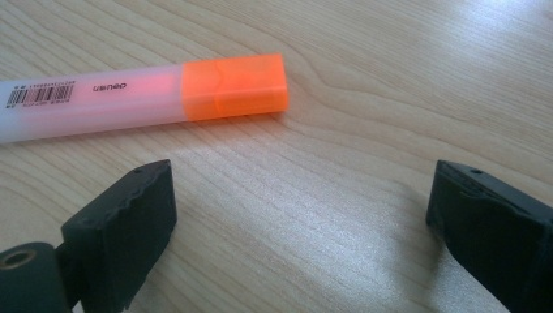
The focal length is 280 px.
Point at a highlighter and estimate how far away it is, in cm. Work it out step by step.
Location: (52, 107)
Opposite edges: (138, 70), (145, 125)
Size in pixels = sqrt((145 - 138)**2 + (125 - 70)**2) = 55 px
Physical size ~ 2.2 cm
Distance = focal length * physical size / size in pixels = 280 * 2.2 / 55 = 11.2 cm
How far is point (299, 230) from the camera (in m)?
0.098
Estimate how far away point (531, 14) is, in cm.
14.7
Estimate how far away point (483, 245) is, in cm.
6.7
